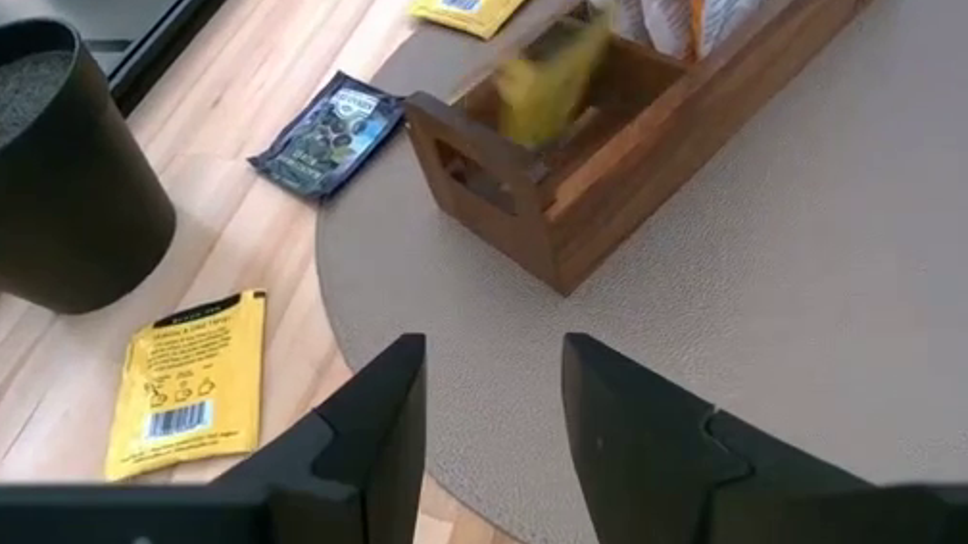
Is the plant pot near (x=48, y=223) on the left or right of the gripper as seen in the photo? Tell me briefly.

Left.

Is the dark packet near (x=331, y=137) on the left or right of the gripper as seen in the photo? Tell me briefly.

Left.

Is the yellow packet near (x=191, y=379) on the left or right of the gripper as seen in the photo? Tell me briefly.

Left.

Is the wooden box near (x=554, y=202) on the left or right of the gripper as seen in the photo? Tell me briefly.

Right.

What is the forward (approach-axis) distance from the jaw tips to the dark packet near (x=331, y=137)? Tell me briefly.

231mm in the pointing direction.

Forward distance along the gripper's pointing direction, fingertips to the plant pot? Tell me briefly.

145mm from the fingertips.

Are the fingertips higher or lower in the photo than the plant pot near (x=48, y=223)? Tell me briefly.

In the photo, the fingertips appear lower than the plant pot near (x=48, y=223).

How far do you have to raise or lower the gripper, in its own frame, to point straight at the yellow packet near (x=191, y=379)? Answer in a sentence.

The gripper should go 80mm down.

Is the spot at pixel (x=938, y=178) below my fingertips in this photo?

No.

